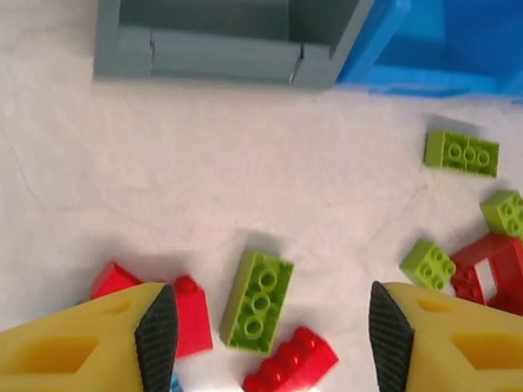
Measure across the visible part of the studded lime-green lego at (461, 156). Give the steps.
Real size: about 2.9 cm
Endpoints: (459, 170), (465, 136)
Size in the image = sqrt((465 - 459)^2 + (170 - 136)^2) = 35 px
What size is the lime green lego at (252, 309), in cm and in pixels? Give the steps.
Real size: about 6.3 cm
Endpoints: (242, 349), (268, 256)
Size in the image = sqrt((268 - 242)^2 + (349 - 256)^2) = 97 px
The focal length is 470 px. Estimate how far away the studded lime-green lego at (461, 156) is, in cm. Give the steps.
Distance = focal length * real size / size in the image = 470 * 2.9 / 35 = 38.9 cm
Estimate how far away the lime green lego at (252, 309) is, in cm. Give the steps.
Distance = focal length * real size / size in the image = 470 * 6.3 / 97 = 30.5 cm
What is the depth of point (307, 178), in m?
0.355
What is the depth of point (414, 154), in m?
0.396
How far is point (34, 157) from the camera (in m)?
0.285
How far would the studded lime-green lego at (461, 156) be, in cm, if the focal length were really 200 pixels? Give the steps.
Distance = focal length * real size / size in the image = 200 * 2.9 / 35 = 16.6 cm
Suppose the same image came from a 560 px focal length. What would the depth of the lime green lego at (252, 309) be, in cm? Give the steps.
Distance = focal length * real size / size in the image = 560 * 6.3 / 97 = 36.4 cm
